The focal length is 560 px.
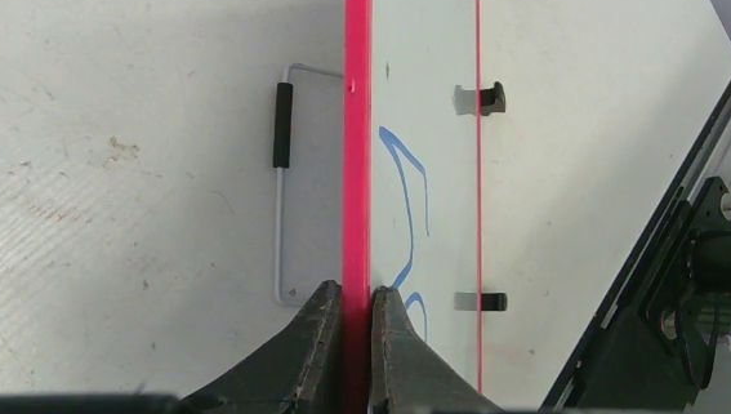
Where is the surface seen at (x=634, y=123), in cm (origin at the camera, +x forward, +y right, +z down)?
(53.5, 26.1, -8.1)

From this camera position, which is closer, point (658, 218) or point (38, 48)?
point (38, 48)

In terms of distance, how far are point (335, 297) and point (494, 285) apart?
319 mm

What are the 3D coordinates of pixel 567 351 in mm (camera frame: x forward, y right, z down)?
(462, 172, 122)

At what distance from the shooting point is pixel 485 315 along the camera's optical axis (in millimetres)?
419

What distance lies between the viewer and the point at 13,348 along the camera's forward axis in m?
0.271

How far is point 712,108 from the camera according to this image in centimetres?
60.8

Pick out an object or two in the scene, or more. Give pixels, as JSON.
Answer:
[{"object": "wire stand", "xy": [281, 177]}]

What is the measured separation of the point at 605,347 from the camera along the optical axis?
0.481 meters

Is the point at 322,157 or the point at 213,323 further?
the point at 322,157

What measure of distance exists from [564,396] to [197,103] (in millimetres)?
370

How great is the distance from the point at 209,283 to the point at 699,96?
0.555 meters

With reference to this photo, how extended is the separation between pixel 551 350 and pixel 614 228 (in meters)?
0.136

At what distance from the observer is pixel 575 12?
505 millimetres

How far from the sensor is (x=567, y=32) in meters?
0.497

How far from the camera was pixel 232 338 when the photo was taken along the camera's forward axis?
32.4 cm

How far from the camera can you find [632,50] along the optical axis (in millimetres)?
543

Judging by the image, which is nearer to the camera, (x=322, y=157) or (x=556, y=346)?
(x=322, y=157)
